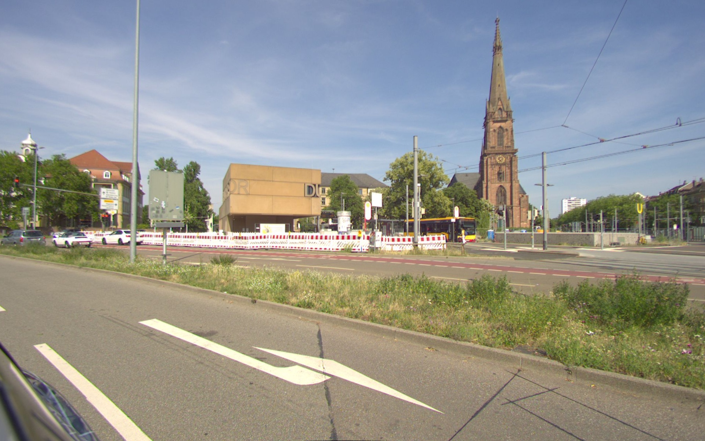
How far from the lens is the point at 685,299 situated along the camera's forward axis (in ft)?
15.0

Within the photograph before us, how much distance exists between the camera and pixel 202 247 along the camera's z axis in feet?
103

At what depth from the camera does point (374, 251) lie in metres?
21.4

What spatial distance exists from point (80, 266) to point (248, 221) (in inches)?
1024

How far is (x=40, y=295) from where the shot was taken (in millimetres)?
8175

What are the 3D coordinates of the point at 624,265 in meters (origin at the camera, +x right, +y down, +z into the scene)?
(12.42, 1.99, 16.38)

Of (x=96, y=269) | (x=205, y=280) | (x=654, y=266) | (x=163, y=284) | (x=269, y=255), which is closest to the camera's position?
(x=163, y=284)

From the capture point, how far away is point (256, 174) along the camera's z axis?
35.9 m

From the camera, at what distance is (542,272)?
42.1 feet

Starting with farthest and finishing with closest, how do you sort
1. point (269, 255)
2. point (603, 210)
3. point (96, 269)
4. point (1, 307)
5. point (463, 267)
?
1. point (603, 210)
2. point (269, 255)
3. point (463, 267)
4. point (96, 269)
5. point (1, 307)

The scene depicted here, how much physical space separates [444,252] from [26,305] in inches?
760

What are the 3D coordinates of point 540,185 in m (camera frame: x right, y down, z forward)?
(14.30, -2.42, 27.11)

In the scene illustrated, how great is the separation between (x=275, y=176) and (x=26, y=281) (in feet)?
88.0

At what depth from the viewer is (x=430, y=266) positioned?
14.9 meters

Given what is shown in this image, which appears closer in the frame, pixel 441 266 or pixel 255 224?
pixel 441 266

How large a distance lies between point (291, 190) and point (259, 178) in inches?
133

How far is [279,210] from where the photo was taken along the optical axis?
3664 cm

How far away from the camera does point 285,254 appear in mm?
22852

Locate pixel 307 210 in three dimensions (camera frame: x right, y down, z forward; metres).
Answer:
(-4.08, -0.89, 37.73)

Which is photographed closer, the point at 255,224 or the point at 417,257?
the point at 417,257

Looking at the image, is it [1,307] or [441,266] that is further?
[441,266]

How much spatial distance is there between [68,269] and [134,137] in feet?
17.4

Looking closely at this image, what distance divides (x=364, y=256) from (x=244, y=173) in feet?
65.4
